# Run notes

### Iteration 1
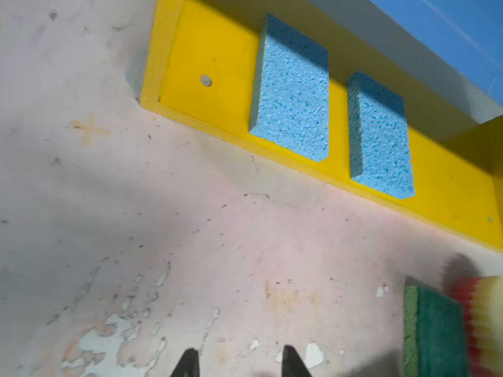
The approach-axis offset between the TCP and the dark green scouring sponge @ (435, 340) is 10.9 centimetres.

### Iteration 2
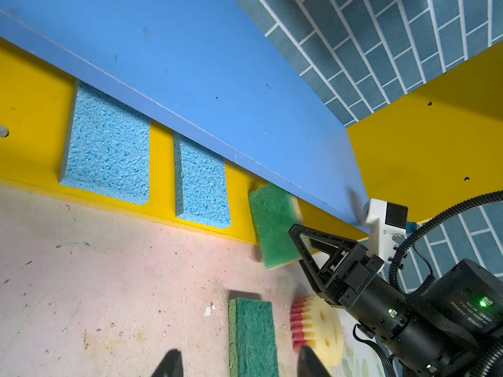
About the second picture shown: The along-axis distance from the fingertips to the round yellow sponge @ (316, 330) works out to 21.2 centimetres.
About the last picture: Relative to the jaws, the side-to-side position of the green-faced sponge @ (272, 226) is 5.4 centimetres to the right.
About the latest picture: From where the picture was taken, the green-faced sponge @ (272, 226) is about 37.6 centimetres away.
